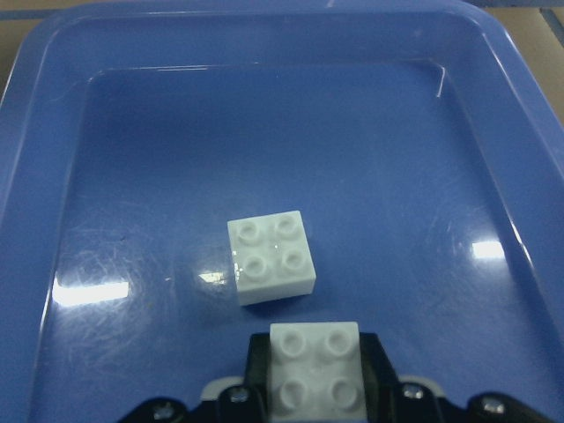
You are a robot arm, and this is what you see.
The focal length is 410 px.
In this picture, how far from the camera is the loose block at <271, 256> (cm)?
16.5cm.
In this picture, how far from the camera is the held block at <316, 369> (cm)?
13.9cm.
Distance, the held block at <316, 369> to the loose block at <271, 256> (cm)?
4.7cm.
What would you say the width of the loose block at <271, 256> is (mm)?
31mm.
